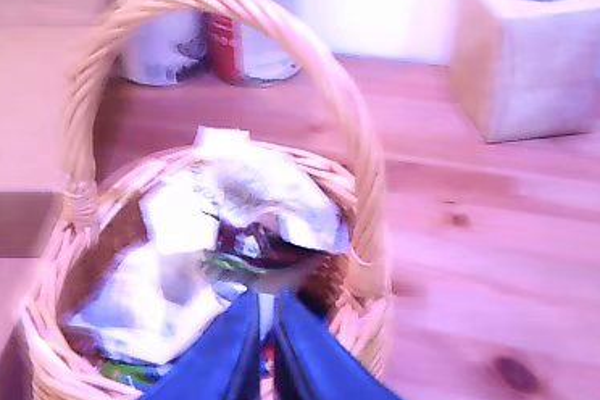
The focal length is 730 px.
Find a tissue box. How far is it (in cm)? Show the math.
Location: (529, 50)
Edges: (517, 140), (535, 2)
Size in pixels = sqrt((535 - 517)^2 + (140 - 2)^2) = 139 px
Real size: about 12.7 cm
Depth = focal length * real size / size in pixels = 730 * 12.7 / 139 = 66.7 cm
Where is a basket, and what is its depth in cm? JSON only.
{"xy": [52, 366], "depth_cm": 32.9}
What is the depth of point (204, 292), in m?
0.378
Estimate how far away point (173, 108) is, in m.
0.746
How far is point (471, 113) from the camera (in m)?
0.700
